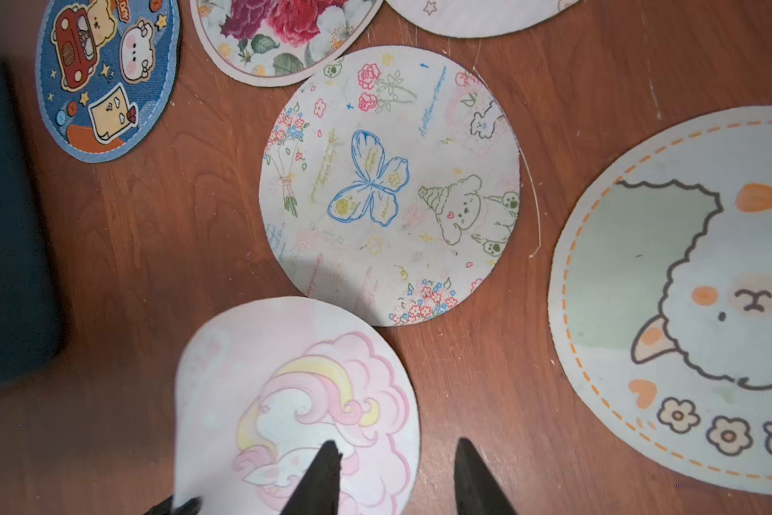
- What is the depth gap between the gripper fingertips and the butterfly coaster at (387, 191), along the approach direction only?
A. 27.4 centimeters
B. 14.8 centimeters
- B.
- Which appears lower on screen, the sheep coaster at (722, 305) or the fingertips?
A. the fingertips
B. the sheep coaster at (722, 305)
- A.
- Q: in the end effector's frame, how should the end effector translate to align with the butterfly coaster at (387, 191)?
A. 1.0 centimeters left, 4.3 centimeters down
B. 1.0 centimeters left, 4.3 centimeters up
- B.
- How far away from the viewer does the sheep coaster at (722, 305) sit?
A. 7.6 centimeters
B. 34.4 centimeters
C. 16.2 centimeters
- C.
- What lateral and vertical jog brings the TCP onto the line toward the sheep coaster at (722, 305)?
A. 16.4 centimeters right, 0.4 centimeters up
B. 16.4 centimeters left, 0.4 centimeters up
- A.
